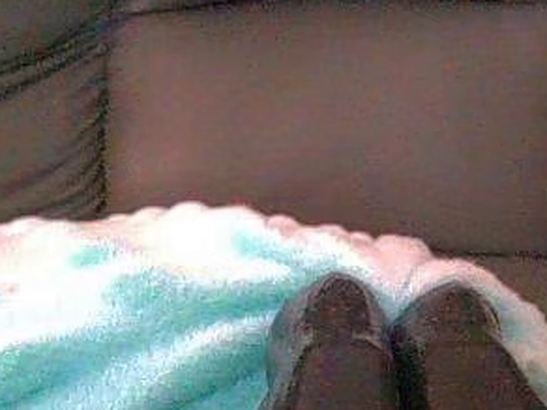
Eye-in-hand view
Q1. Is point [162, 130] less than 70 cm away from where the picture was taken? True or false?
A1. false

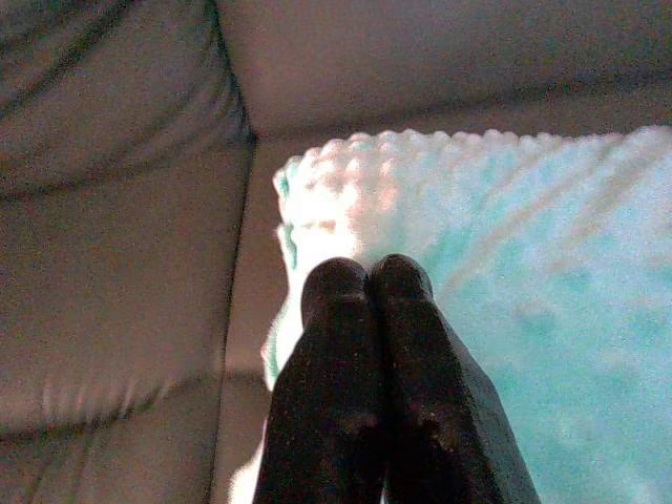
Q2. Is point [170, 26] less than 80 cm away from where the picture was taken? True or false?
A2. true

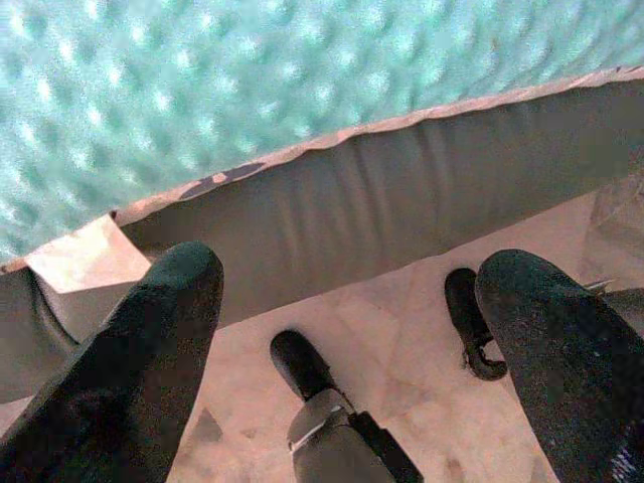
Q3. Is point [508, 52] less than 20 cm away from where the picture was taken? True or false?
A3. true

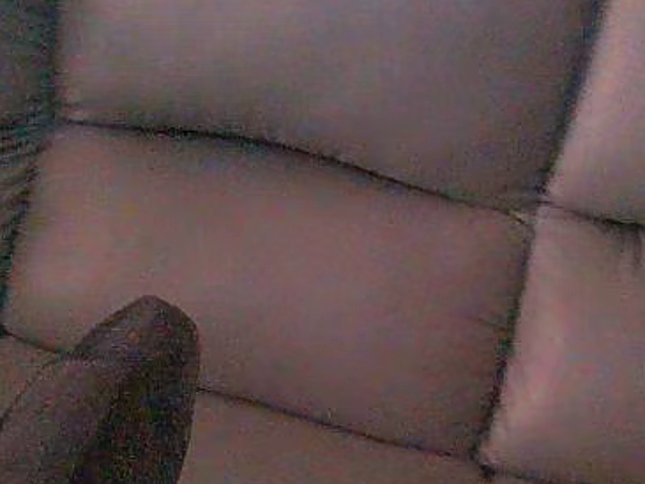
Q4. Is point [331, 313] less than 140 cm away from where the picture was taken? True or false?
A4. true

